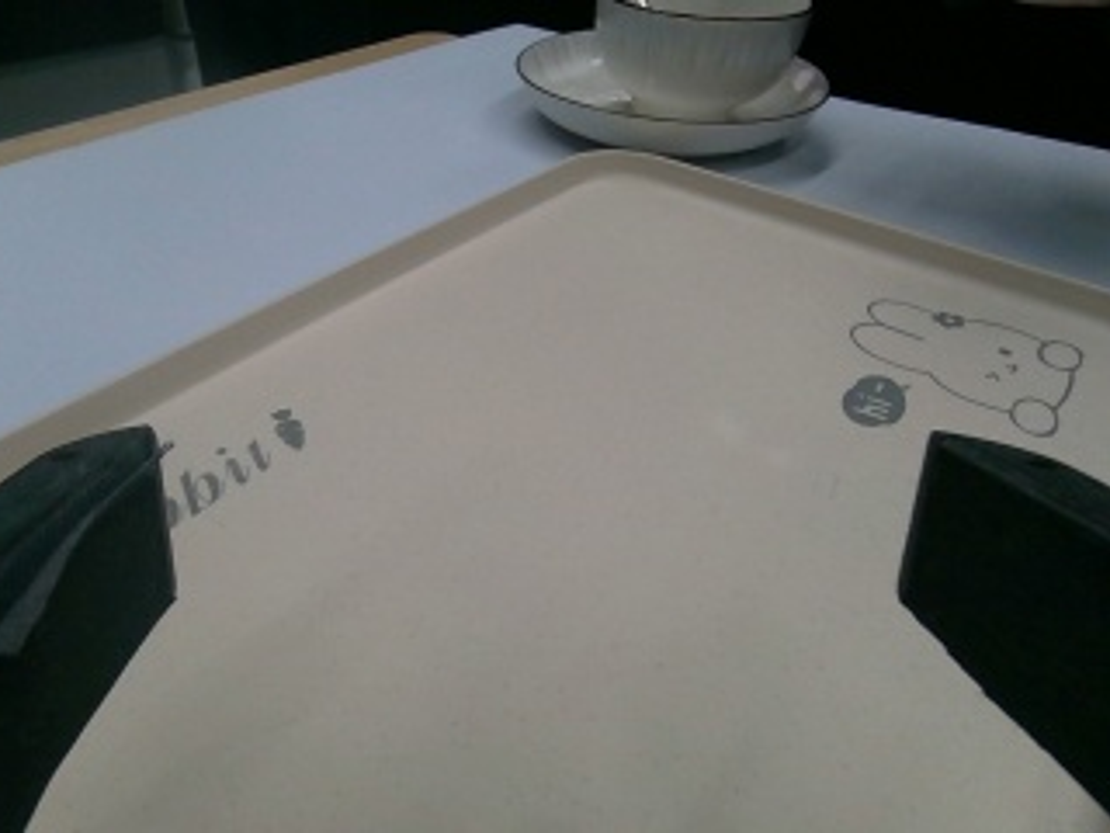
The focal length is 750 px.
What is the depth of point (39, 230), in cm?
35.0
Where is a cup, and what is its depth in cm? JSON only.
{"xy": [698, 53], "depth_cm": 41.5}
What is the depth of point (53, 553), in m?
0.064
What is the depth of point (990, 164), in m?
0.455
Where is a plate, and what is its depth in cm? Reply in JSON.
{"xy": [643, 130], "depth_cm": 41.5}
